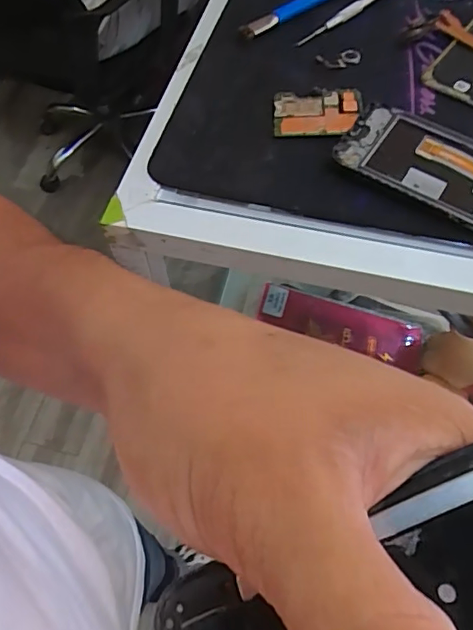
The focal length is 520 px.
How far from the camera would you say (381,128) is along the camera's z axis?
362 millimetres

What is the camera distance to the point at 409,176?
34.2 cm

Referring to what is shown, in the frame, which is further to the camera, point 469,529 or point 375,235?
point 375,235

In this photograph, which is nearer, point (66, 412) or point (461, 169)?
point (461, 169)

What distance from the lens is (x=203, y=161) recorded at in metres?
0.364

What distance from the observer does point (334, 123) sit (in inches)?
14.70

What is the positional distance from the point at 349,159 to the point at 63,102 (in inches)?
63.79

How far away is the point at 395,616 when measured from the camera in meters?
0.084

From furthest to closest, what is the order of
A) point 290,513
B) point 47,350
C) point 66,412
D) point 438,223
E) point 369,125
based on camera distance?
point 66,412 > point 369,125 > point 438,223 > point 47,350 > point 290,513

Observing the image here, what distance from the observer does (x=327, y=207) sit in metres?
0.341

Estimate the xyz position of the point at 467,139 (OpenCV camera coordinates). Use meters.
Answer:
(0.160, -0.122, 0.361)

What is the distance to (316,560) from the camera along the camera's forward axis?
89 mm

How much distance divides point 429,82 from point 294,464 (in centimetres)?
38.7

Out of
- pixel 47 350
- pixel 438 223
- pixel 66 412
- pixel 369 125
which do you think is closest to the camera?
pixel 47 350

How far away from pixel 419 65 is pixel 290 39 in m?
0.106

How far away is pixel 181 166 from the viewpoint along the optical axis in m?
0.364

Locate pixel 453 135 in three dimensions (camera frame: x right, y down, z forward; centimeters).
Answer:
(15.1, -12.6, 36.1)

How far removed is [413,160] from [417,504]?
0.295 m

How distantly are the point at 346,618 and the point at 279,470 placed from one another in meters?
0.026

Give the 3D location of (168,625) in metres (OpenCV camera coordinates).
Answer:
(-0.016, 0.070, 0.119)

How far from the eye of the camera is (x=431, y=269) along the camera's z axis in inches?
12.63

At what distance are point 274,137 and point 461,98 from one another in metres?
0.146

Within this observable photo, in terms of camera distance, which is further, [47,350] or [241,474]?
[47,350]
